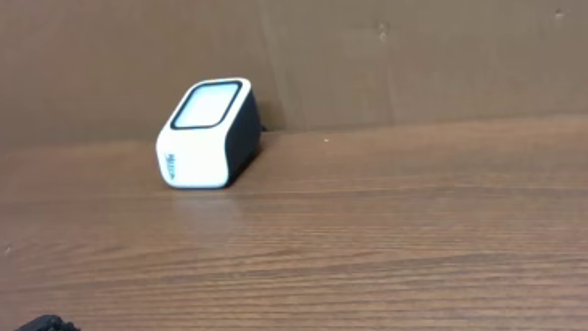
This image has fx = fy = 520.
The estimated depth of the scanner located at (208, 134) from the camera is 58 cm.
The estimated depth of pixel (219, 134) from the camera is 57 cm.
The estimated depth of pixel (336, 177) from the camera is 55 cm.
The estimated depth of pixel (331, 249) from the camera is 44 cm.
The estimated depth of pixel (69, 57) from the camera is 81 cm.
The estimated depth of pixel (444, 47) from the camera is 58 cm.
